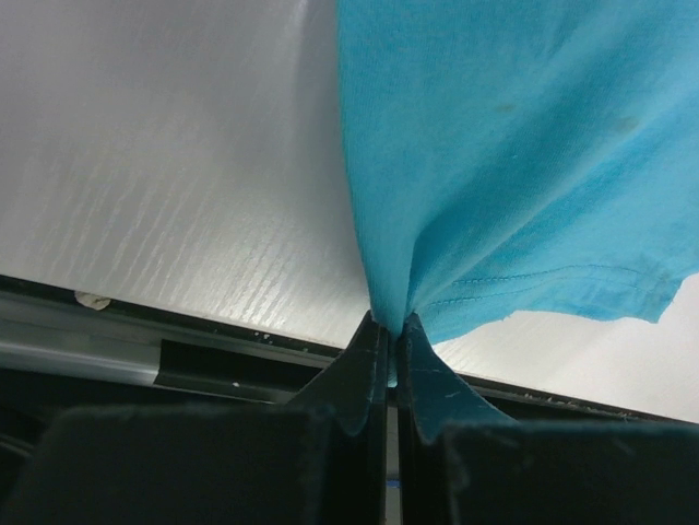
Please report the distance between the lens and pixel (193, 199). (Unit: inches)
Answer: Around 4.8 inches.
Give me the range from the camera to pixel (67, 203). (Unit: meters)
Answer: Around 0.116 meters.
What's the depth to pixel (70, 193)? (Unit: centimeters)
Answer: 11.4 centimeters from the camera.
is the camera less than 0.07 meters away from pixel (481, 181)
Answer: No.
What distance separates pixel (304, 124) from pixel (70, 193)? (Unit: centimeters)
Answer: About 5.6 centimeters.
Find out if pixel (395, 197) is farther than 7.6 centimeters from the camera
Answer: Yes.
